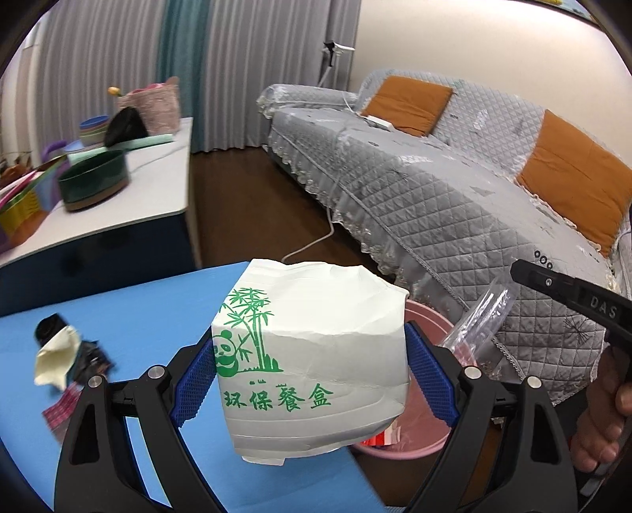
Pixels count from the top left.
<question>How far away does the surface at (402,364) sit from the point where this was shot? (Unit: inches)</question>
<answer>3.8 inches.</answer>
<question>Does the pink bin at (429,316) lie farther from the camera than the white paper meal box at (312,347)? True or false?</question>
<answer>True.</answer>
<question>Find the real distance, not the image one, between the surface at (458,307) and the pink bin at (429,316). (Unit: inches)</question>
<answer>8.7 inches.</answer>
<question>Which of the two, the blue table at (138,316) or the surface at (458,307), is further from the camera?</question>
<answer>The surface at (458,307).</answer>
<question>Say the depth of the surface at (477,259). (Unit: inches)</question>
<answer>17.4 inches.</answer>
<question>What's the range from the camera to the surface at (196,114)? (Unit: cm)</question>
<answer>154.5 centimetres.</answer>
